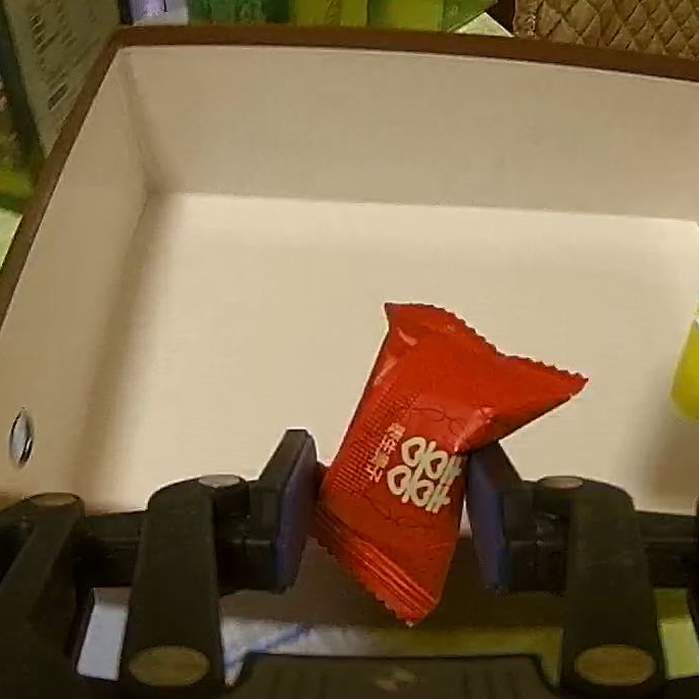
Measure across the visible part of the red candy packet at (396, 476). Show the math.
Actual size: about 5.3 cm
Edges: (340, 561), (486, 343)
Size in pixels = sqrt((486 - 340)^2 + (561 - 343)^2) = 262 px
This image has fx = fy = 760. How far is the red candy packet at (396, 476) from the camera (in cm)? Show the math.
Depth = focal length * actual size / size in pixels = 760 * 5.3 / 262 = 15.4 cm
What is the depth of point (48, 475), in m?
0.28
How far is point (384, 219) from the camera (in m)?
0.43
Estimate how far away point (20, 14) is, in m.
0.33
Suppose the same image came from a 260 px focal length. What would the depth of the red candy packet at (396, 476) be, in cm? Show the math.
Depth = focal length * actual size / size in pixels = 260 * 5.3 / 262 = 5.3 cm
